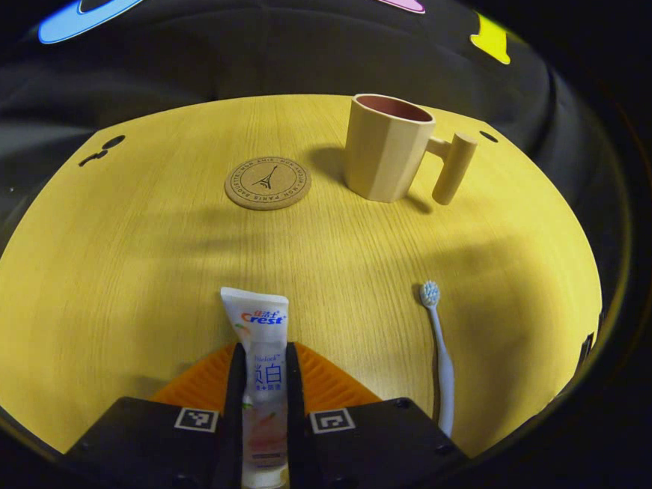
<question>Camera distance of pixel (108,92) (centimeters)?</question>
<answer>Maybe 23.7 cm.</answer>
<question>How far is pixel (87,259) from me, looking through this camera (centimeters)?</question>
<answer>I'd say 15.3 cm.</answer>
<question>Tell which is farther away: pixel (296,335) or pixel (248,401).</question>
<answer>pixel (296,335)</answer>
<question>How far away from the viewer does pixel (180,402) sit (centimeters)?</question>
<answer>It's 6.3 cm away.</answer>
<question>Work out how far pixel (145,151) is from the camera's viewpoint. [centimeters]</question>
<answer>The depth is 27.0 cm.</answer>
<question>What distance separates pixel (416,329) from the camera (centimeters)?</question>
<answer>Roughly 16.7 cm from the viewpoint.</answer>
